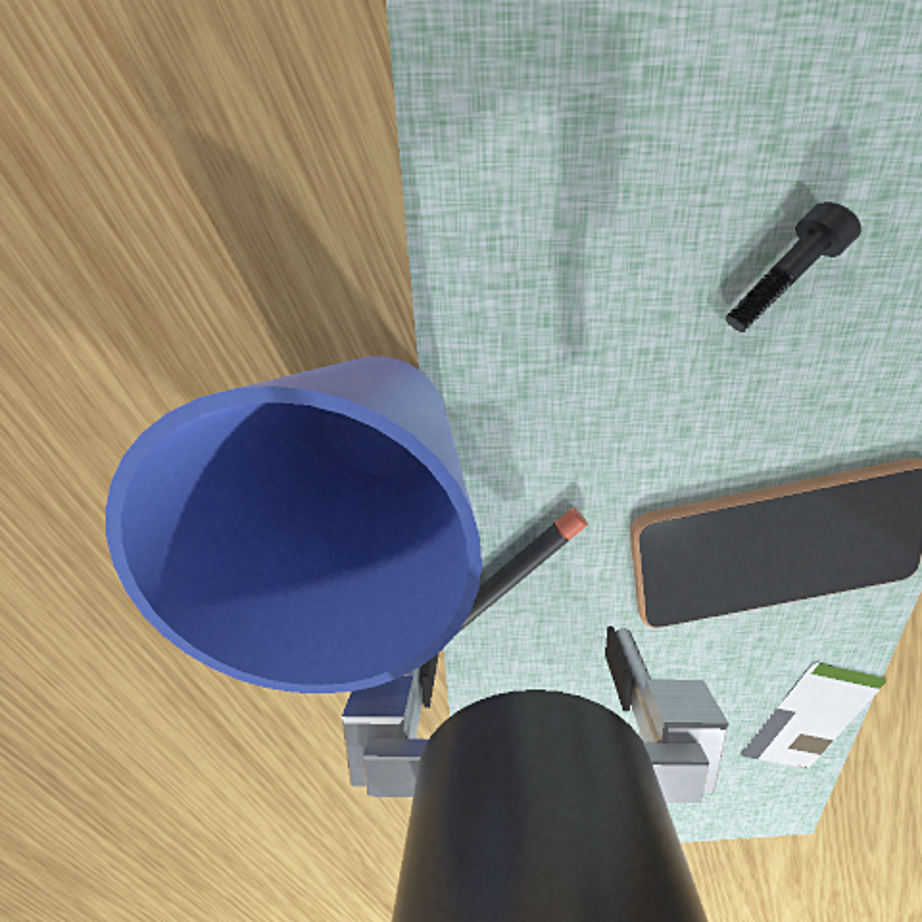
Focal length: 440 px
Determine whether the bolt is positioned to the right of the gripper in the frame.

Yes

Which is closer to the hand's fingertips, the cup or the point at (869,33)?

cup

distance from fingertips to the phone in m?

0.144

To point the jaws dead-on at the pen, how much should they move horizontally and vertically in the gripper frame in m? Positive means right and down.

[0.006, -0.002]

